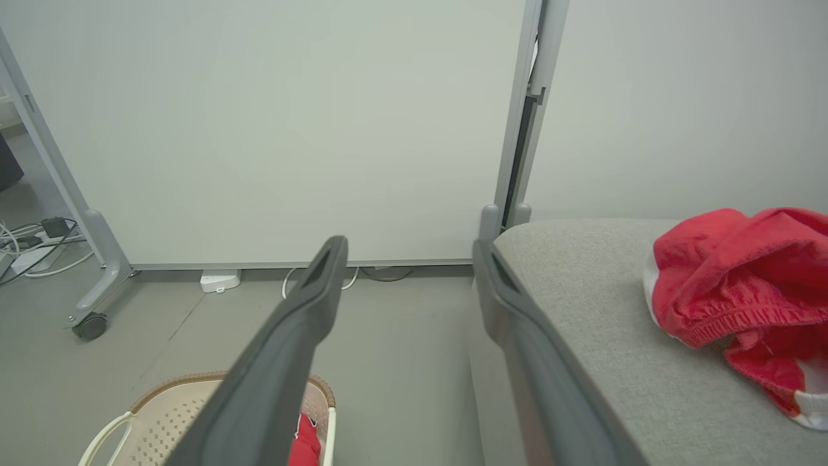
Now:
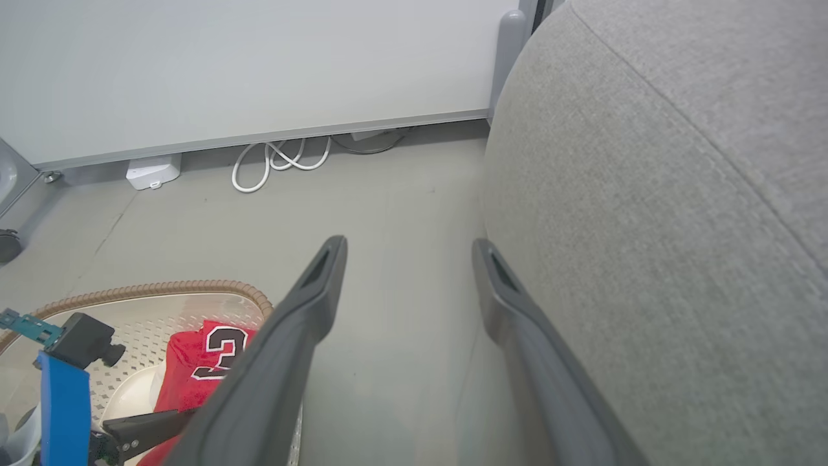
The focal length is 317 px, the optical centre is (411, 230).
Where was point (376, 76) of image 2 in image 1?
[399, 233]
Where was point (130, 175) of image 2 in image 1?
[204, 280]
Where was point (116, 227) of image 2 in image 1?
[185, 321]
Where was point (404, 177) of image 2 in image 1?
[411, 302]
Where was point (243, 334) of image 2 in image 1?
[297, 412]
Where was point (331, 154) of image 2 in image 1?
[358, 279]
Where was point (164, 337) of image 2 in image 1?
hidden
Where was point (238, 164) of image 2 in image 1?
[286, 280]
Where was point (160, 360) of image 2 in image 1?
hidden
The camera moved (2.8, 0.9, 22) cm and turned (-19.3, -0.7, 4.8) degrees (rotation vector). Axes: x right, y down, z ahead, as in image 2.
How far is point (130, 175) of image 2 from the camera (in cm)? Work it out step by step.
Same point in image 1: (204, 280)
Lens distortion: too large to triangulate
Estimated depth ≈ 61.8 cm
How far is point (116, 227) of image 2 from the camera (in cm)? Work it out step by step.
Same point in image 1: (185, 321)
Lens distortion: too large to triangulate
Estimated depth ≈ 56.8 cm
